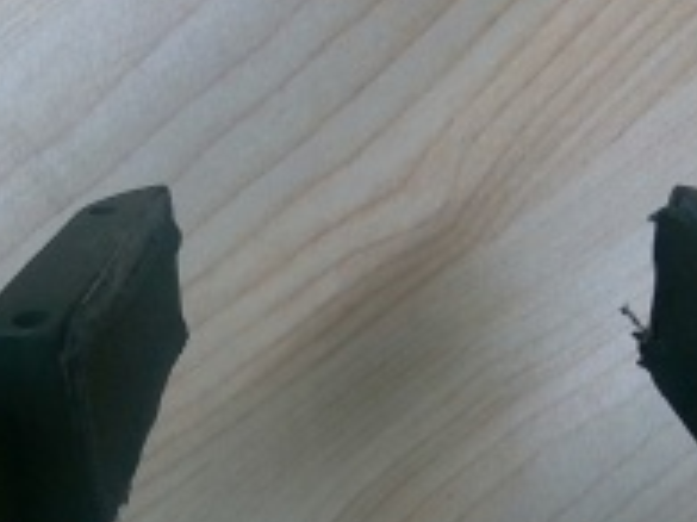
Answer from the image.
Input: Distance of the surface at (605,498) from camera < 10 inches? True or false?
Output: true
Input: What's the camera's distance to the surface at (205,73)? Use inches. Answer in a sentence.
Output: The range from the camera to the surface at (205,73) is 6.0 inches.
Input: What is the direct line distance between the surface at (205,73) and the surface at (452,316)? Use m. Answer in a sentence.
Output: As the crow flies, the surface at (205,73) to the surface at (452,316) is 0.068 metres.
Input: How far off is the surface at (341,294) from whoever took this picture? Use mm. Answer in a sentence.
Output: The depth of the surface at (341,294) is 150 millimetres.
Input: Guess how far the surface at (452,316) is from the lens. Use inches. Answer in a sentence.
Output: The camera is separated from the surface at (452,316) by 5.9 inches.
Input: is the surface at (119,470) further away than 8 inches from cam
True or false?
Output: false
